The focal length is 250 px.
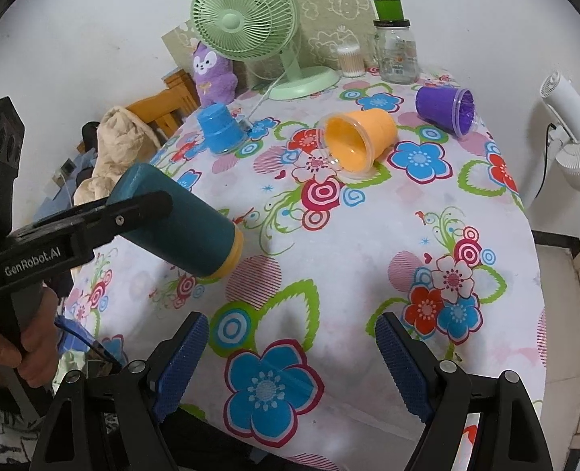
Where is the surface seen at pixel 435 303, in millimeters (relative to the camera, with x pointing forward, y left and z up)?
(168, -116, -53)

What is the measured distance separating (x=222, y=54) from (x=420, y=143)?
1.415 ft

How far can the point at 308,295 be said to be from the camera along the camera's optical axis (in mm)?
210

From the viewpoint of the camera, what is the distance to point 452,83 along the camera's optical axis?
1.192 ft

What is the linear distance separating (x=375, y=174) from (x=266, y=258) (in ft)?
0.511

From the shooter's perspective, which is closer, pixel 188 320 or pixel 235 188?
pixel 188 320

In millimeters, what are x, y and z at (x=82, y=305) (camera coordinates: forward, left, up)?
(316, 374, -119)

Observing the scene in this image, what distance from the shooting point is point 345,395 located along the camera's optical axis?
151 mm

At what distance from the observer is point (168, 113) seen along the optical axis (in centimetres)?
73.3

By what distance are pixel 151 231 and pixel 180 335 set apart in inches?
3.16

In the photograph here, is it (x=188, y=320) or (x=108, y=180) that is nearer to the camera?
(x=188, y=320)

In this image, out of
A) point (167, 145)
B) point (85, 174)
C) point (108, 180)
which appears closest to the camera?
point (167, 145)

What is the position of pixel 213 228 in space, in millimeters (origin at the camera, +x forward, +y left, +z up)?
(167, 53, 5)

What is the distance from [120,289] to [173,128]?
715 millimetres

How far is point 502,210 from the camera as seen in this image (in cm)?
18.8

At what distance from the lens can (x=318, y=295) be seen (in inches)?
8.14

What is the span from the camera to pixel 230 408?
16.7cm

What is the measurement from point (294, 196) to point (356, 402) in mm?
222

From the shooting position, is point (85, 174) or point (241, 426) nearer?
point (241, 426)

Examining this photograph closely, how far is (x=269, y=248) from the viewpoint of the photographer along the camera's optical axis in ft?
0.832

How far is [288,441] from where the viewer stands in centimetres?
13.9

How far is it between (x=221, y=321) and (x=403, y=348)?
18.1cm

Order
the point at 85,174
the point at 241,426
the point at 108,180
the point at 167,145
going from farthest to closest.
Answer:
the point at 85,174 → the point at 108,180 → the point at 167,145 → the point at 241,426
